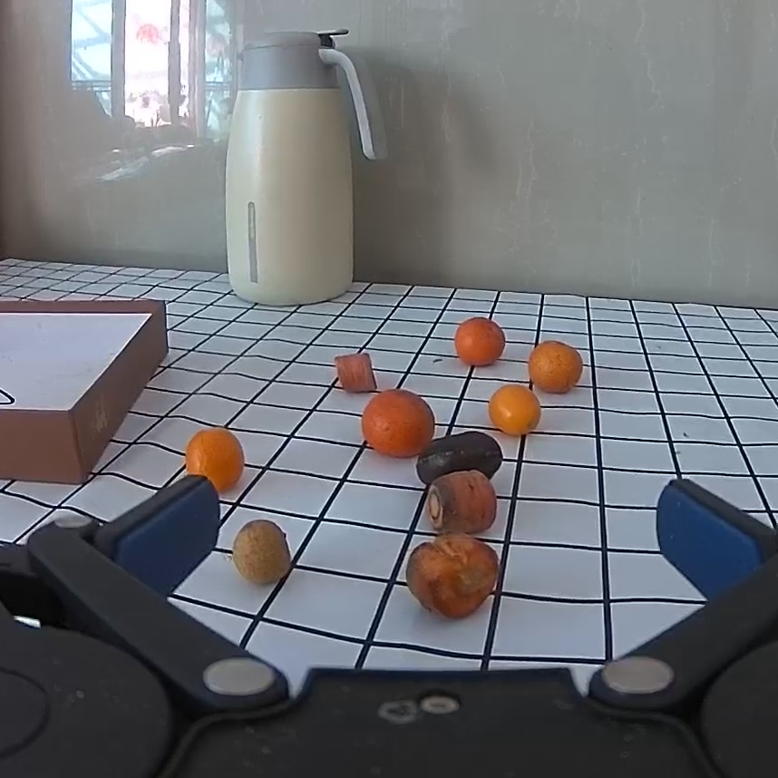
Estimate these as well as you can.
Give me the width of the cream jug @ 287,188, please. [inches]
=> 5.2 in
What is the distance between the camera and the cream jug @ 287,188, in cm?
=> 64.4 cm
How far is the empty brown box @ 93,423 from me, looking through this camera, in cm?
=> 36.5 cm
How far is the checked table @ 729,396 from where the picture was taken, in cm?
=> 48.3 cm
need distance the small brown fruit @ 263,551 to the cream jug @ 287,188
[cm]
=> 44.2 cm
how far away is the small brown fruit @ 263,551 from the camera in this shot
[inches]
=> 10.8 in
